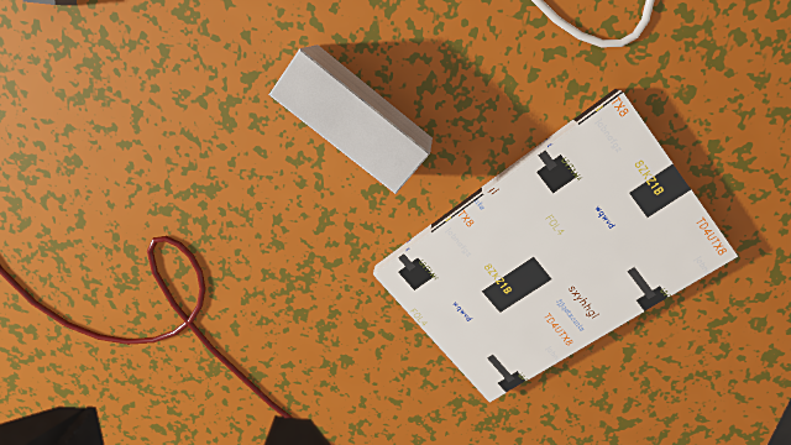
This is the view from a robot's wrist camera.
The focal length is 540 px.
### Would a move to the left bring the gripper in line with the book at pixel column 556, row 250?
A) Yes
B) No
B)

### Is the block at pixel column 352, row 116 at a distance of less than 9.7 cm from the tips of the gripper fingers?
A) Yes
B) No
B)

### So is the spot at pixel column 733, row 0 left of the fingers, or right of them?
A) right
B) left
A)

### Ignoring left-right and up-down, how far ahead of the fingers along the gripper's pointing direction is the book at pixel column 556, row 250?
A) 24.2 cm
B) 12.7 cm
A)

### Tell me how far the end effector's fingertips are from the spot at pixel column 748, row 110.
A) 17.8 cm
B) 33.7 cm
B)

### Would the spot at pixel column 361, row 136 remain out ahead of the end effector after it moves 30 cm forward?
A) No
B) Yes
A)

